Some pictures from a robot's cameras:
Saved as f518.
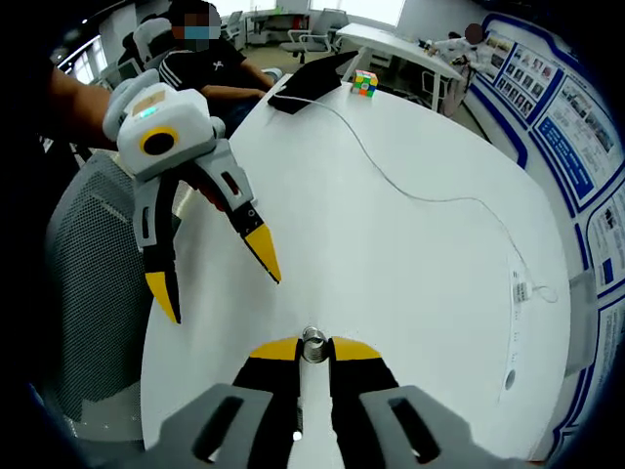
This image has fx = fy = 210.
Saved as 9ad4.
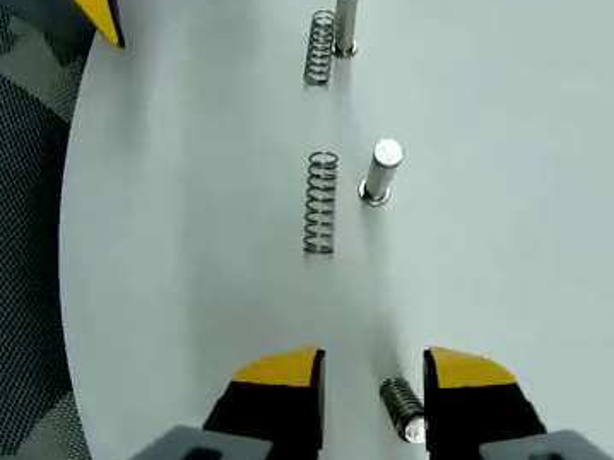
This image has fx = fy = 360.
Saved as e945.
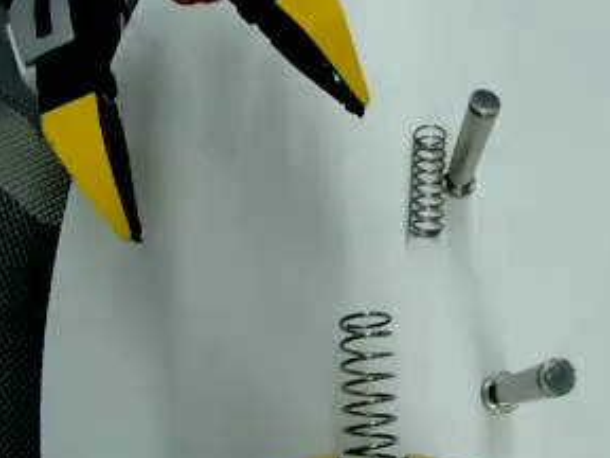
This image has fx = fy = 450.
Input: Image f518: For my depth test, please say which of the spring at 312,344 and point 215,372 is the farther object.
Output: point 215,372
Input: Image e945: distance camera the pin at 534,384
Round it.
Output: 11cm
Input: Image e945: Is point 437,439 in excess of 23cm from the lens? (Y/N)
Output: N
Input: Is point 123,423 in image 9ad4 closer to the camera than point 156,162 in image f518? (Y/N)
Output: N
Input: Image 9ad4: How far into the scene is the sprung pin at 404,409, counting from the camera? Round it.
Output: 13cm
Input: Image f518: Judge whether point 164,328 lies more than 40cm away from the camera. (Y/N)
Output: N
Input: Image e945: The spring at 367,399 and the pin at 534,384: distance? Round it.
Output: 7cm
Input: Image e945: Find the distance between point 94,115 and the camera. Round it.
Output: 12cm
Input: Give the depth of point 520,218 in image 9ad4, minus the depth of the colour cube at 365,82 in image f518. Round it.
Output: -20cm
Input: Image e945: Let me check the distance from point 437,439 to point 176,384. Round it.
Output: 11cm
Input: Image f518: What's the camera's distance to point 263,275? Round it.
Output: 22cm
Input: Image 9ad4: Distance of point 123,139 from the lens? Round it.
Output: 21cm
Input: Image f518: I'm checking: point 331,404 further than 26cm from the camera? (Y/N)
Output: N
